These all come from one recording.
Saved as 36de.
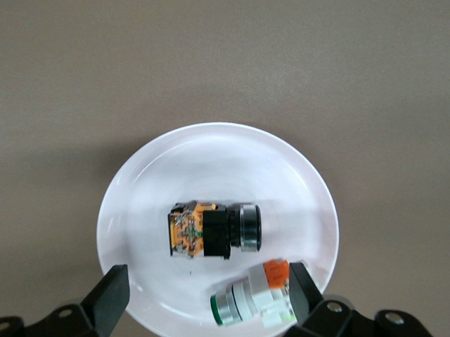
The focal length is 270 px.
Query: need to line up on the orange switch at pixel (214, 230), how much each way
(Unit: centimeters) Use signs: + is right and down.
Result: (0.3, -1.2)
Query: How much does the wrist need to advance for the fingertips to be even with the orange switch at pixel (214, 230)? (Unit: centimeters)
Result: 3.4
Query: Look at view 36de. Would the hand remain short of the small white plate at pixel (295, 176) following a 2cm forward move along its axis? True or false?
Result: true
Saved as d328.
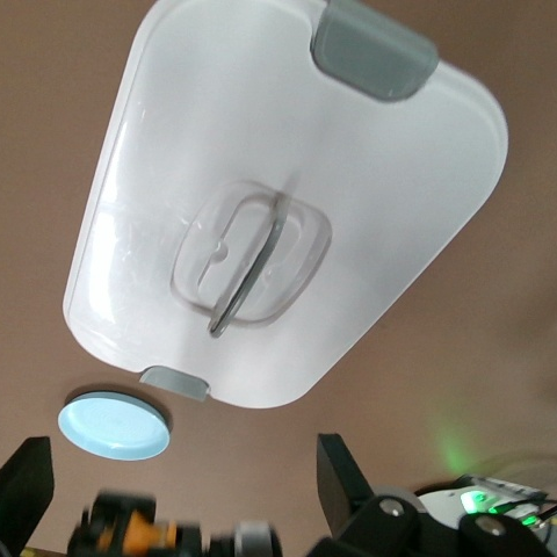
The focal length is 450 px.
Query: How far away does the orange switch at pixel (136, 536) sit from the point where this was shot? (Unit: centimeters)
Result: 14.1
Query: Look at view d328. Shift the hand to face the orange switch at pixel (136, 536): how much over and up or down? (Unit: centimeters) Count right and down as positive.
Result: (-1.4, 1.8)
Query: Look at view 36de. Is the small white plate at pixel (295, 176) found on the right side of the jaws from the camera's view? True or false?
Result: true
